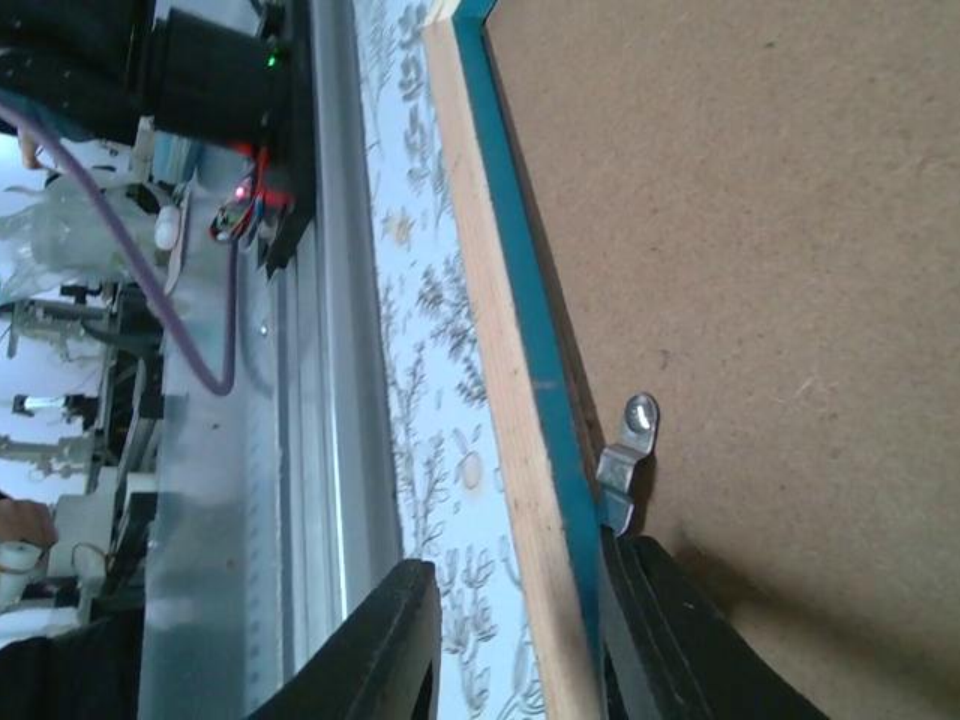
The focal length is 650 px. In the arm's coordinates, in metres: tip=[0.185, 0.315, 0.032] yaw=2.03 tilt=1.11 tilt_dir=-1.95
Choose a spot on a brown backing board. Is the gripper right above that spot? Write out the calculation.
Brown backing board: pixel (836, 173)
Spot straight below the gripper: (641, 589)
Error right in the picture ≈ 0.044 m
Error up in the picture ≈ 0.057 m
Picture right, in the arm's axes = (cos(yaw), sin(yaw)) = (cos(2.03), sin(2.03)) = (-0.443, 0.896)
Picture up, in the arm's axes = (-sin(yaw), cos(yaw)) = (-0.896, -0.443)
Move = error right × picture right + error up × picture up = 0.044 × (-0.443, 0.896) + 0.057 × (-0.896, -0.443) = (-0.071, 0.014) m
Goal = tip + move = (0.185, 0.315) + (-0.071, 0.014) = (0.114, 0.329) m
Distance to move = √((-0.071)² + 0.014²) = 0.072 m
Lined up (within 0.02 m)? 0.072 ≥ 0.02, so no
